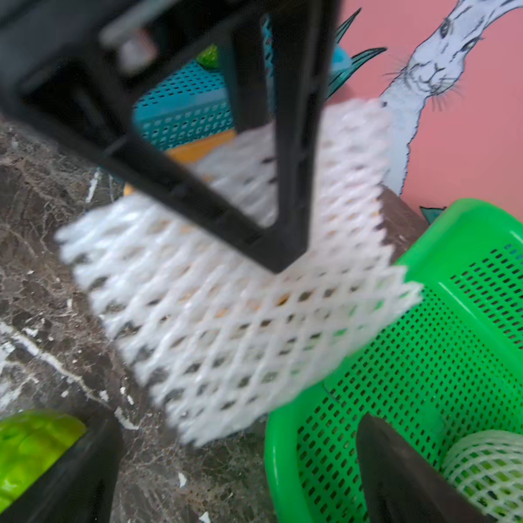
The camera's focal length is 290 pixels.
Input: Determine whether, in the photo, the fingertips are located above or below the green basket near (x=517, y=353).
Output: Below.
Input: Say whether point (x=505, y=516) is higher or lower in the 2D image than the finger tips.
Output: Lower.
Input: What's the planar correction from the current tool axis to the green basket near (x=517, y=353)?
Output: Right by 329 mm, down by 146 mm.
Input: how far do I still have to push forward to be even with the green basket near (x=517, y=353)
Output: 204 mm.
